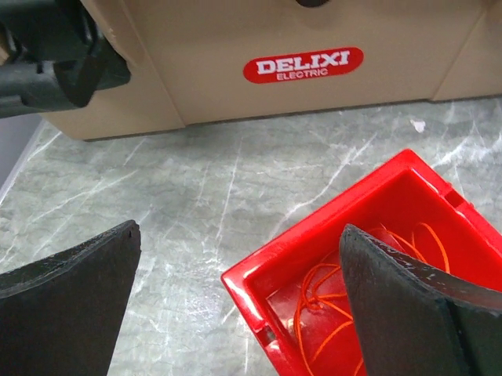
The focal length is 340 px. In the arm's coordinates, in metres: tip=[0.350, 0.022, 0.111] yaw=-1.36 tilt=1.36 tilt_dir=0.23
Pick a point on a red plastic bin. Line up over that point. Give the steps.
Red plastic bin: at (402, 196)
Spot straight below the gripper: (257, 278)
Gap right in the image ≈ 0.086 m
Gap up in the image ≈ 0.031 m
Image right, in the arm's axes = (cos(yaw), sin(yaw)) = (cos(-1.36), sin(-1.36)) = (0.209, -0.978)
Image up, in the arm's axes = (-sin(yaw), cos(yaw)) = (0.978, 0.209)
Move = gap right × image right + gap up × image up = 0.086 × (0.209, -0.978) + 0.031 × (0.978, 0.209) = (0.048, -0.078) m
Goal = tip + move = (0.350, 0.022) + (0.048, -0.078) = (0.398, -0.056) m
Length of the move = √(0.048² + (-0.078)²) = 0.092 m
Lined up already (within 0.02 m)? 0.092 ≥ 0.02, so no
